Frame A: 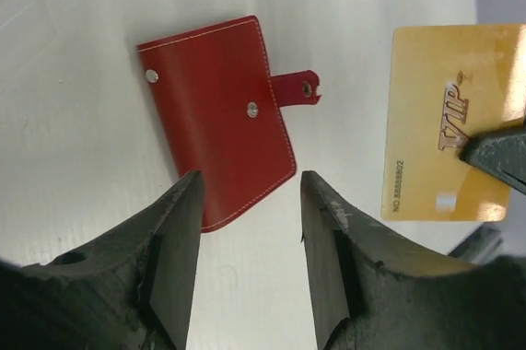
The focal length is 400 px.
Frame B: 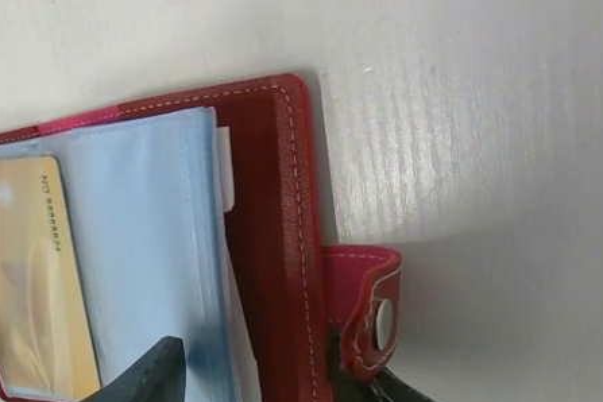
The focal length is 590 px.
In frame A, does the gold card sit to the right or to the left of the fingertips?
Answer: Right
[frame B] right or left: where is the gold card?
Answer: Left
